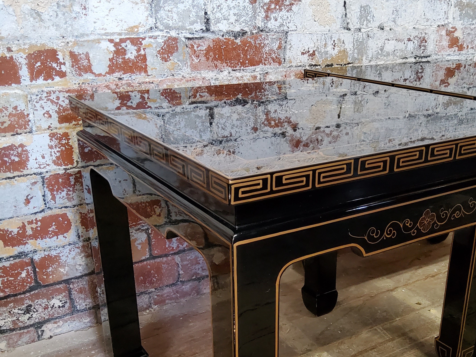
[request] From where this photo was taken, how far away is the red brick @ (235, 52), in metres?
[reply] approx. 1.605m
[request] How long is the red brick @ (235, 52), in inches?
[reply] approx. 8.1in
